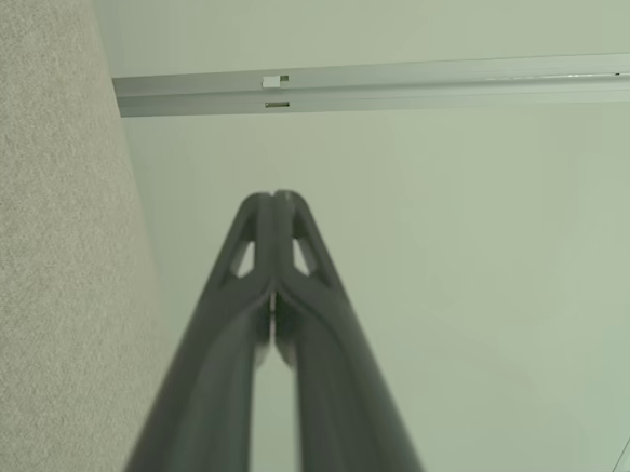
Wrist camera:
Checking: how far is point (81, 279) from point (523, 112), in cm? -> Around 66.5 cm, point to point.
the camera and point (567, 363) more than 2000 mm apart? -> no
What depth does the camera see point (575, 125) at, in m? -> Somewhere near 0.785 m.
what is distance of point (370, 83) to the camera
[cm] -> It's 73.8 cm away.
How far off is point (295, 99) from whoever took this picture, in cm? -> Point (295, 99) sits about 75.4 cm away.
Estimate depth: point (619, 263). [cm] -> 94.6 cm.
